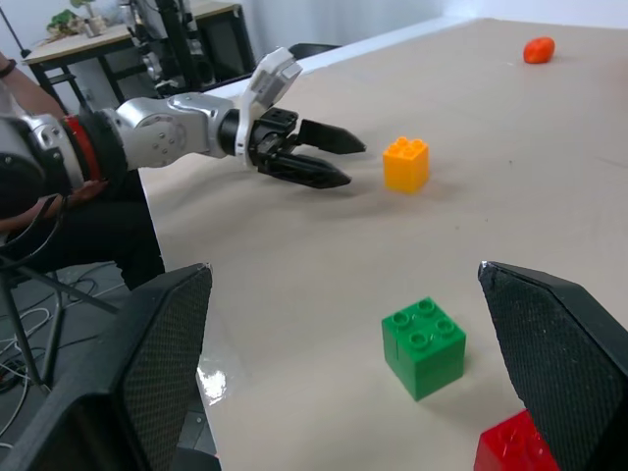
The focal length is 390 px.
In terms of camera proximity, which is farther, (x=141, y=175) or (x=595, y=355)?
(x=141, y=175)

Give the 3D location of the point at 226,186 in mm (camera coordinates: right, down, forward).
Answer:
(-90, -51, 422)

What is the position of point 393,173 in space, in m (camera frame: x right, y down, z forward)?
(0.076, -0.055, 0.349)

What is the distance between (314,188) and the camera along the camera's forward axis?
0.39 metres

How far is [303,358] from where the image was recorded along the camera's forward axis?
23.2 centimetres

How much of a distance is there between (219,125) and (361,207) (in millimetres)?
160

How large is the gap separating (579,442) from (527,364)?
1.7 centimetres

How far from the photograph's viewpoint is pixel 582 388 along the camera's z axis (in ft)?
0.21

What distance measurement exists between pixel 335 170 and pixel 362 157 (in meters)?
0.08

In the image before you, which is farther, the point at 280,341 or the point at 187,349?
the point at 280,341

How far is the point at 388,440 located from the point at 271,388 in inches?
2.76

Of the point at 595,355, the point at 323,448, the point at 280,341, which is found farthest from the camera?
the point at 280,341

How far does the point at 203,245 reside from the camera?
34.7 centimetres

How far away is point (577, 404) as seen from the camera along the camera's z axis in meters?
0.07

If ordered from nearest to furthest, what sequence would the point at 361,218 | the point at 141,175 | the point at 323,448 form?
the point at 323,448 < the point at 361,218 < the point at 141,175

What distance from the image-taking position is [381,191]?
36.1 centimetres

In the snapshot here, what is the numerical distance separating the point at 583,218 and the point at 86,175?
0.39 m

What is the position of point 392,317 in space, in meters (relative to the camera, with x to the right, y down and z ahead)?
(0.042, 0.042, 0.198)

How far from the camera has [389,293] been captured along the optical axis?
25.9 centimetres

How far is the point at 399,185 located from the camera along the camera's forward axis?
13.92 inches

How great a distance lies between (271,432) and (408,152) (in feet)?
0.79

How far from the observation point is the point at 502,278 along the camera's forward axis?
87 mm

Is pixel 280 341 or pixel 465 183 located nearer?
pixel 280 341
